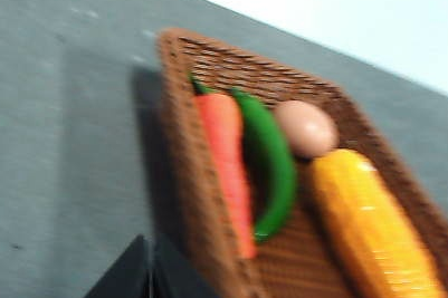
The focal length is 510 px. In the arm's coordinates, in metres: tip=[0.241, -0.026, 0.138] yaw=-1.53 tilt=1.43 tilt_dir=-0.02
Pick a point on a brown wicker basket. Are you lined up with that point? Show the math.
Brown wicker basket: at (232, 228)
Where the gripper would land if lowered vertically: below the image
Gap right in the image ≈ 0.063 m
Gap up in the image ≈ 0.093 m
Image right, in the arm's axes = (cos(yaw), sin(yaw)) = (cos(-1.53), sin(-1.53)) = (0.041, -0.999)
Image up, in the arm's axes = (-sin(yaw), cos(yaw)) = (0.999, 0.041)
Move = gap right × image right + gap up × image up = 0.063 × (0.041, -0.999) + 0.093 × (0.999, 0.041) = (0.095, -0.059) m
New position = tip + move = (0.241, -0.026) + (0.095, -0.059) = (0.336, -0.085) m
Distance to move = √(0.095² + (-0.059)²) = 0.112 m
Lined up (within 0.02 m)? 0.112 ≥ 0.02, so no
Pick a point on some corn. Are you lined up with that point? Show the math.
Corn: at (378, 243)
Where the gripper would land if lowered vertically: below the image
Gap right in the image ≈ 0.180 m
Gap up in the image ≈ 0.148 m
Image right, in the arm's axes = (cos(yaw), sin(yaw)) = (cos(-1.53), sin(-1.53)) = (0.041, -0.999)
Image up, in the arm's axes = (-sin(yaw), cos(yaw)) = (0.999, 0.041)
Move = gap right × image right + gap up × image up = 0.180 × (0.041, -0.999) + 0.148 × (0.999, 0.041) = (0.155, -0.174) m
New position = tip + move = (0.241, -0.026) + (0.155, -0.174) = (0.396, -0.200) m
Distance to move = √(0.155² + (-0.174)²) = 0.233 m
Lined up (within 0.02 m)? 0.233 ≥ 0.02, so no
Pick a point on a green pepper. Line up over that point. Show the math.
Green pepper: at (272, 161)
Where the gripper would land if lowered vertically: below the image
Gap right in the image ≈ 0.124 m
Gap up in the image ≈ 0.215 m
Image right, in the arm's axes = (cos(yaw), sin(yaw)) = (cos(-1.53), sin(-1.53)) = (0.041, -0.999)
Image up, in the arm's axes = (-sin(yaw), cos(yaw)) = (0.999, 0.041)
Move = gap right × image right + gap up × image up = 0.124 × (0.041, -0.999) + 0.215 × (0.999, 0.041) = (0.220, -0.115) m
New position = tip + move = (0.241, -0.026) + (0.220, -0.115) = (0.461, -0.141) m
Distance to move = √(0.220² + (-0.115)²) = 0.248 m
Lined up before the move (within 0.02 m)? 0.248 ≥ 0.02, so no
